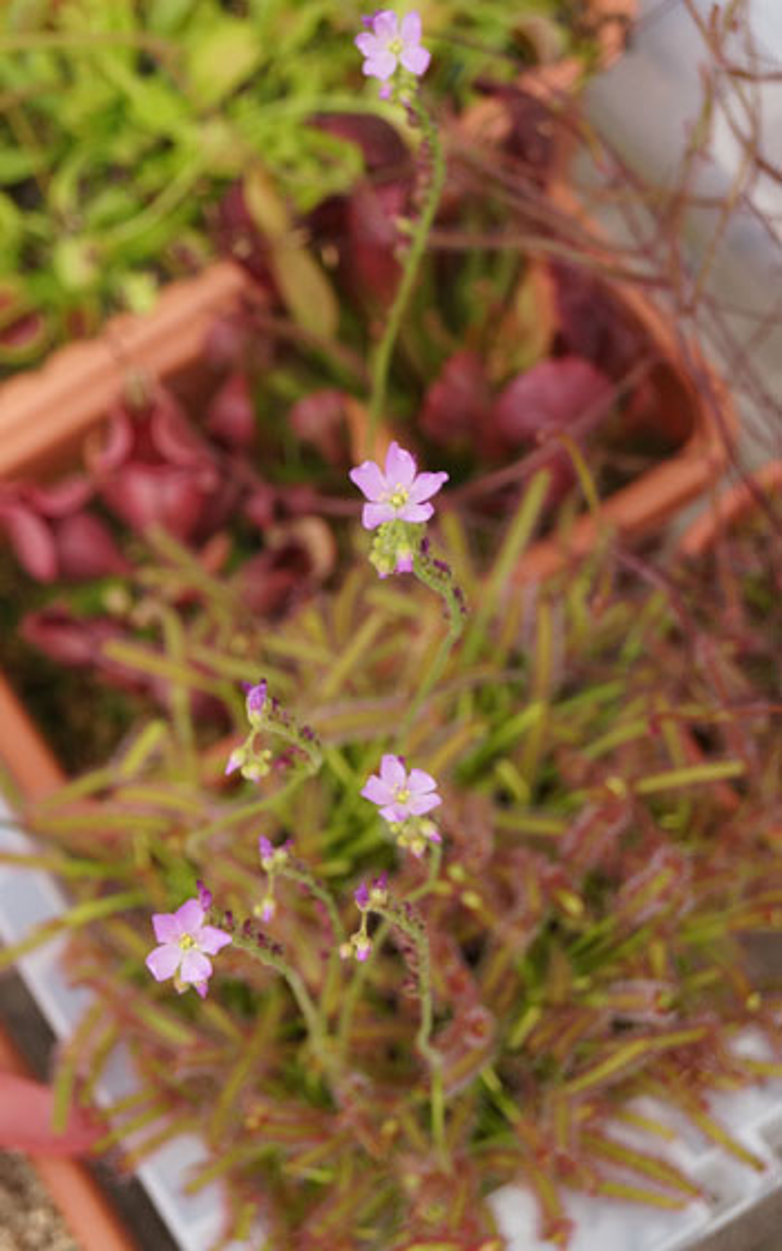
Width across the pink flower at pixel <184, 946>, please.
0.017 metres, roughly.
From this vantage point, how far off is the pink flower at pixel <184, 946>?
The depth is 0.367 metres.
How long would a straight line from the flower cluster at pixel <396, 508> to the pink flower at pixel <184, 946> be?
Estimated: 0.089 metres.
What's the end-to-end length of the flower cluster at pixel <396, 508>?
around 0.023 metres
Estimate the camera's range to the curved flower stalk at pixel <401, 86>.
Maybe 0.400 metres.
